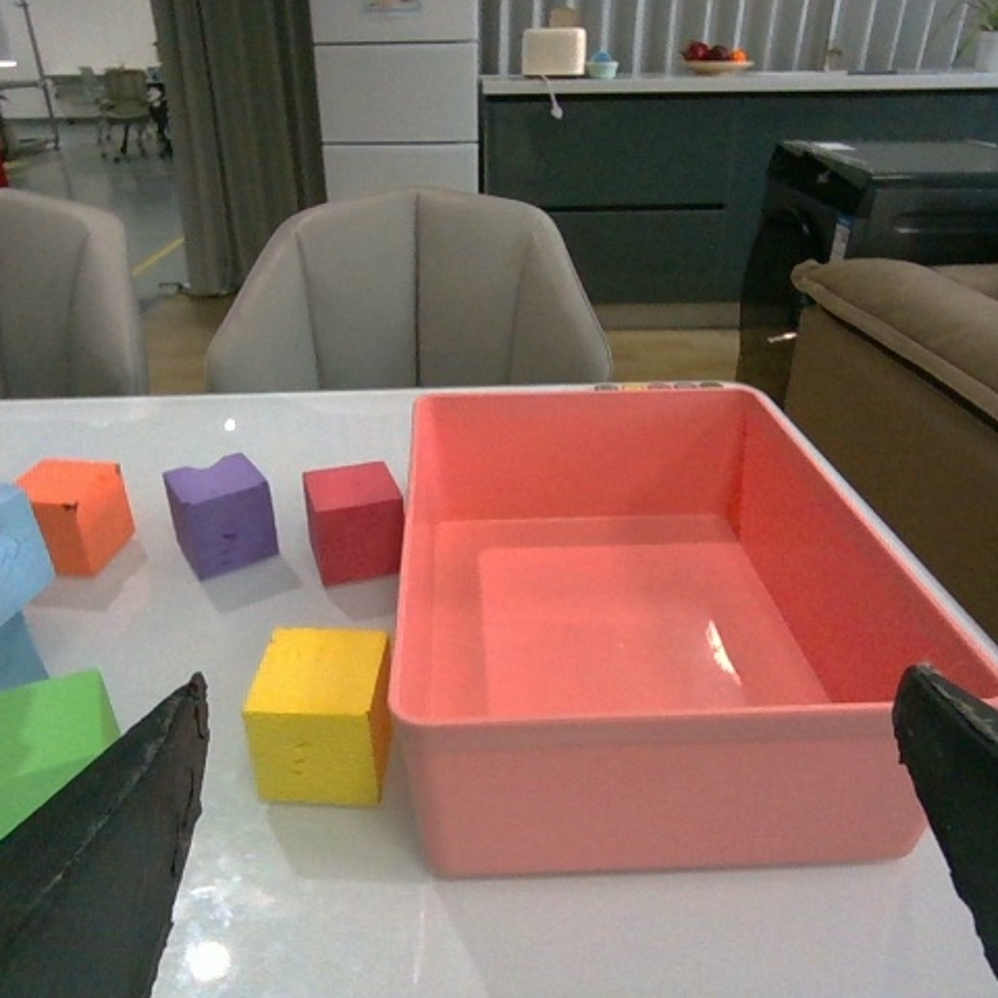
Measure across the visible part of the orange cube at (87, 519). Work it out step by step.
Real size ~ 8.1 cm
Endpoints: (61, 460), (107, 563)
Size in the image = sqrt((107 - 61)**2 + (563 - 460)**2) = 113 px
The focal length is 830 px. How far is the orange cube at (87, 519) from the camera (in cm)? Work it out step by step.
Depth = focal length * real size / size in the image = 830 * 8.1 / 113 = 59.5 cm
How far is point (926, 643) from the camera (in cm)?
37.3
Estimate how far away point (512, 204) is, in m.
1.07
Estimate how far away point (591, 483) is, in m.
0.62
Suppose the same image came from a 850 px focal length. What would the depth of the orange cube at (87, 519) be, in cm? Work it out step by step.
Depth = focal length * real size / size in the image = 850 * 8.1 / 113 = 60.9 cm
